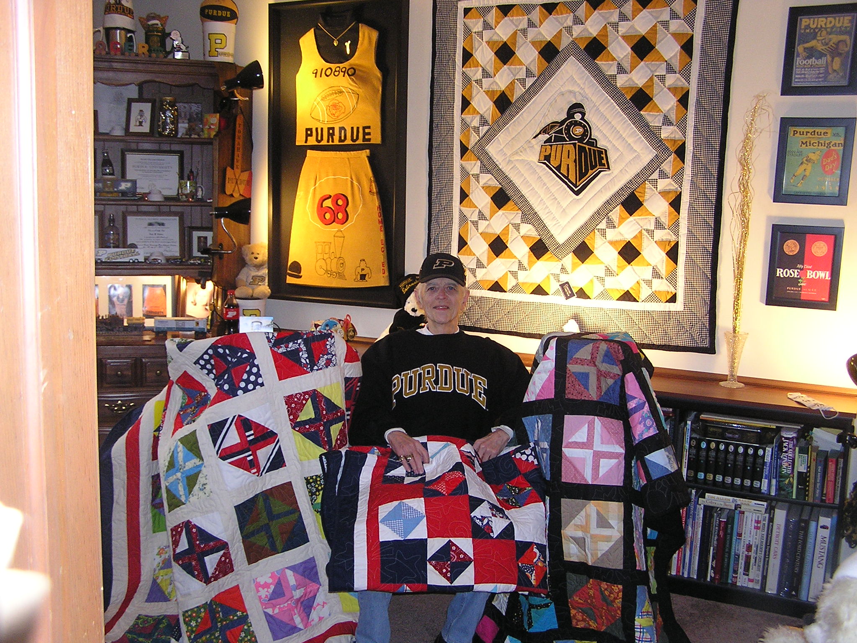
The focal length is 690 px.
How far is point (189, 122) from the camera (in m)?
3.66
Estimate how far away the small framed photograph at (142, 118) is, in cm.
361.9
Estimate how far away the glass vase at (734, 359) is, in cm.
275.8
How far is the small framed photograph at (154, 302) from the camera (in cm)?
368.8
